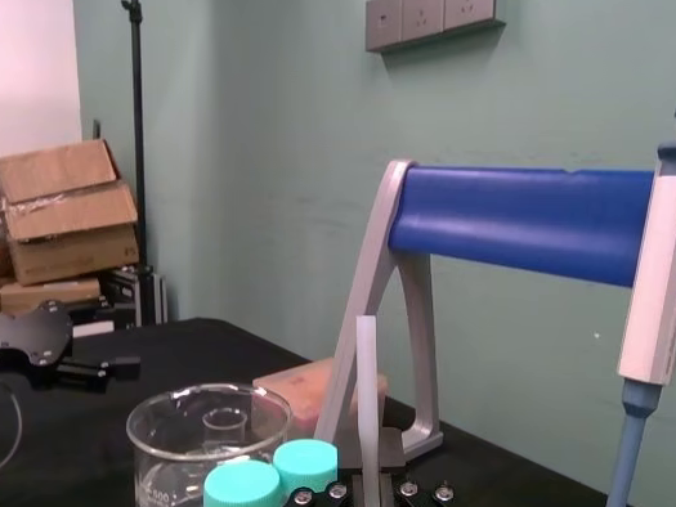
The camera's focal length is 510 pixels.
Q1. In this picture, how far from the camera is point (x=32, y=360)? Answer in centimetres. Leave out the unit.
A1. 36.7

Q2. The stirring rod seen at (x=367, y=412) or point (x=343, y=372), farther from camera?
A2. point (x=343, y=372)

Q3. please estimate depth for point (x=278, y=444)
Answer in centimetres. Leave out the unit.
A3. 27.2

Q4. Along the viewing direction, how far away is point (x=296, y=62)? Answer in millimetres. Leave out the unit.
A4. 1136

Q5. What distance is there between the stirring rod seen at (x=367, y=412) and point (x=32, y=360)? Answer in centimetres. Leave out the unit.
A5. 31.4

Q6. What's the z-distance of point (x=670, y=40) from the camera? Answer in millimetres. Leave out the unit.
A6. 591

